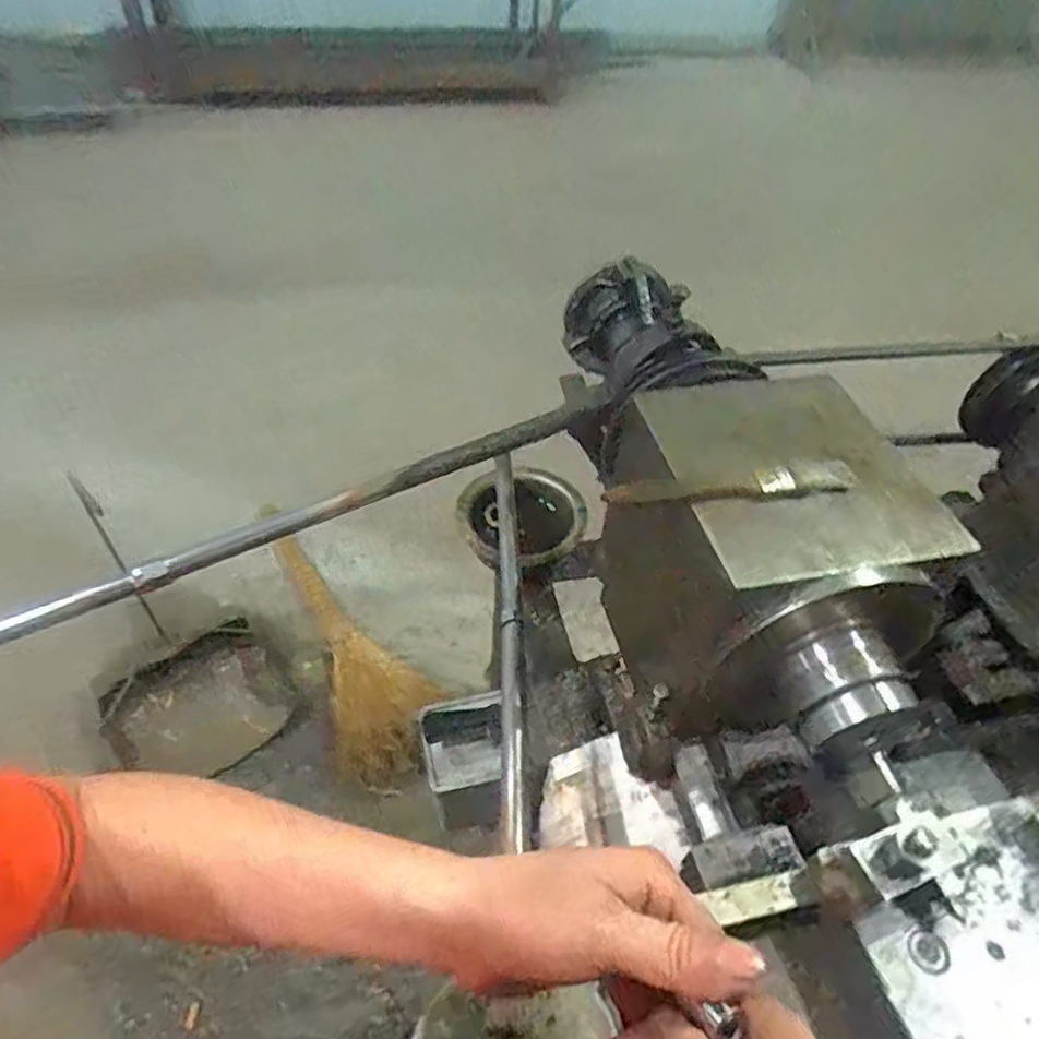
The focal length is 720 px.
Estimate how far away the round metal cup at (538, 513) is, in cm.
75.6
